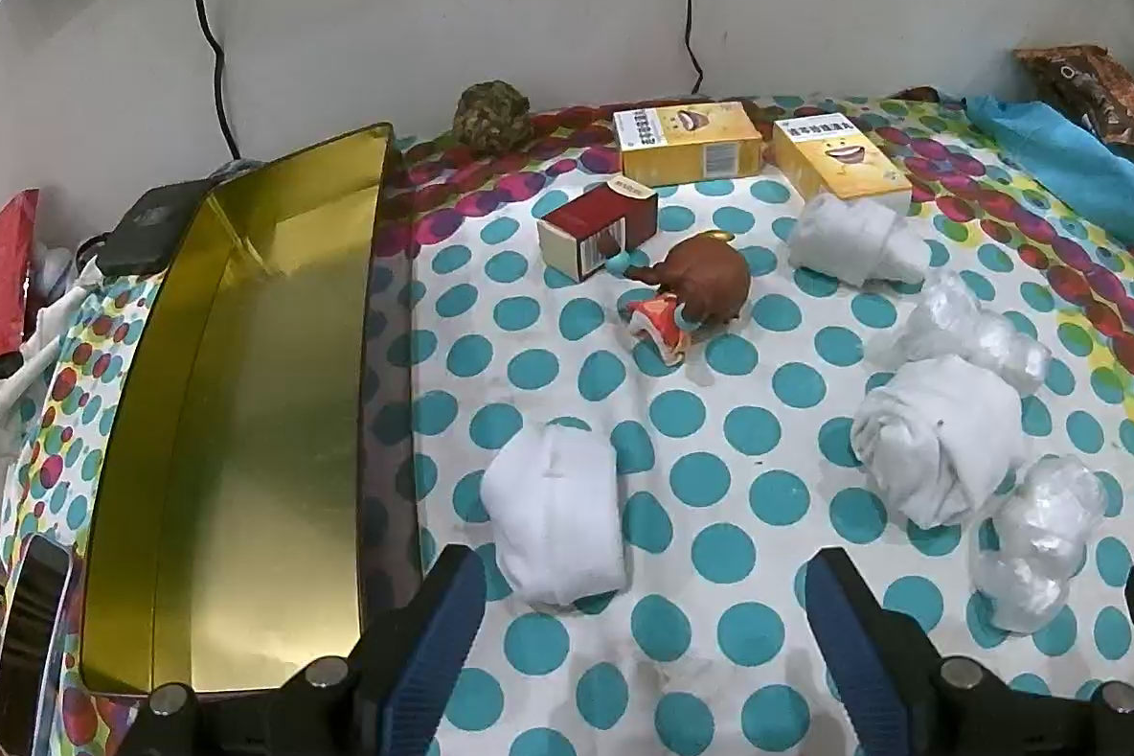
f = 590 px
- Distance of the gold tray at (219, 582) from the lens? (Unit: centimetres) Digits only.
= 20.9
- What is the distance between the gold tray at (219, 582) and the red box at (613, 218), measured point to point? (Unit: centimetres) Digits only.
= 26.1
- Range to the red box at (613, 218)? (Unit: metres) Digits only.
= 0.285
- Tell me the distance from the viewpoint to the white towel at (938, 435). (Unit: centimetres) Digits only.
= 18.9
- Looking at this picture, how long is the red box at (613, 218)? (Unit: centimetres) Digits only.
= 6.8
